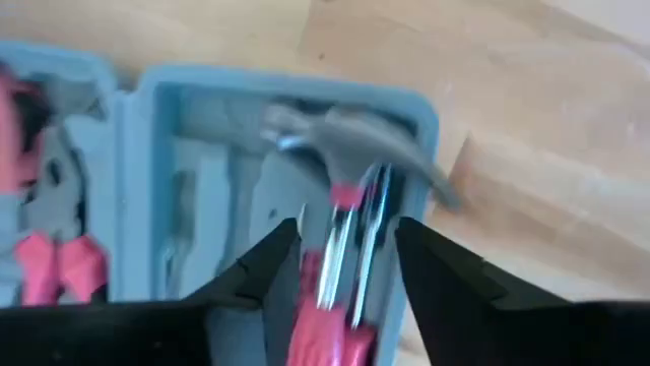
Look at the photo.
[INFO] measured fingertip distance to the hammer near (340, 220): 3 cm
